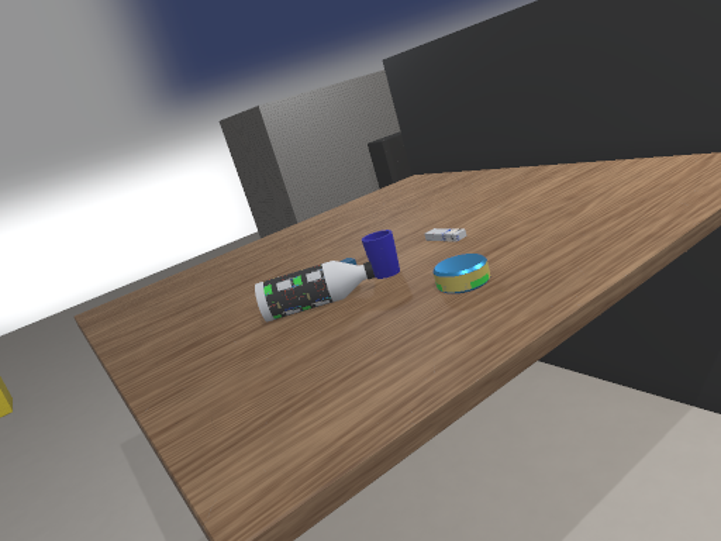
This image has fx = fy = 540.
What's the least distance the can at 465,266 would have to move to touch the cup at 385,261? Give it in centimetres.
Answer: 12.2
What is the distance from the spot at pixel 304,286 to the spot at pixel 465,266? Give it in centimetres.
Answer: 26.8
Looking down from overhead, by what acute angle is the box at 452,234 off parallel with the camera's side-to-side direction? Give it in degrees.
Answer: 52
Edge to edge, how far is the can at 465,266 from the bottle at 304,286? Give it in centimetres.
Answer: 11.2
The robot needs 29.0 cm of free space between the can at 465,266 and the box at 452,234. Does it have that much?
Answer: Nope
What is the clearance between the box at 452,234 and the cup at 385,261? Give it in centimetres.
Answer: 13.5
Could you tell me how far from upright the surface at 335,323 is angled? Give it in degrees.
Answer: 90
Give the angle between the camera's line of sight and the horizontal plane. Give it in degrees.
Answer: 17
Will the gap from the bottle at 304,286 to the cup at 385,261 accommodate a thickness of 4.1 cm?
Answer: Nope
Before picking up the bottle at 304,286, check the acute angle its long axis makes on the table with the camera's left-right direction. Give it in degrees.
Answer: 4
